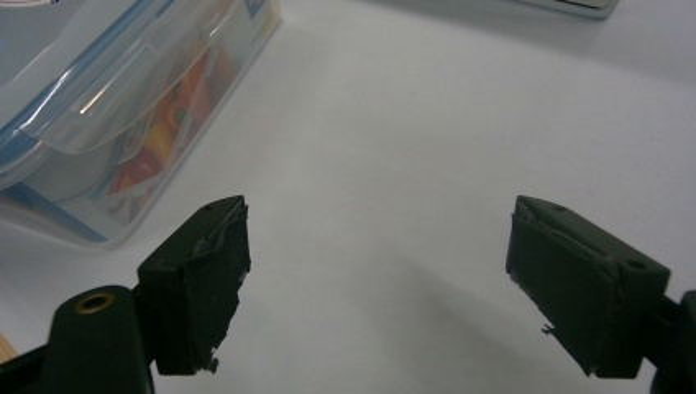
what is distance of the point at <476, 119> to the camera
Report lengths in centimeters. It's 17.6 centimeters away.
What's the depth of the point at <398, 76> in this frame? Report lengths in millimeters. 196 millimeters, roughly.
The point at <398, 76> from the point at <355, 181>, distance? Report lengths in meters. roughly 0.072 meters
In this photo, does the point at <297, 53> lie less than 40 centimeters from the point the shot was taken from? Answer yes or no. Yes
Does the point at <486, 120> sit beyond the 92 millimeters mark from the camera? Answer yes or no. Yes
